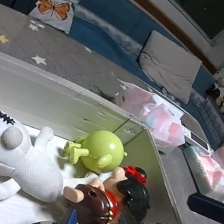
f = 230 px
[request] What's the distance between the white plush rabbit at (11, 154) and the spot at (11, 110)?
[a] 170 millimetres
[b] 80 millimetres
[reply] b
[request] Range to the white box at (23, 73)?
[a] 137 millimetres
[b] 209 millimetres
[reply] b
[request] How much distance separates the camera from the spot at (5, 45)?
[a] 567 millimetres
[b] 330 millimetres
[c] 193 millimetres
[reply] b
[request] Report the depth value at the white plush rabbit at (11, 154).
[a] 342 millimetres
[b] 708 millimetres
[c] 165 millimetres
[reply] c
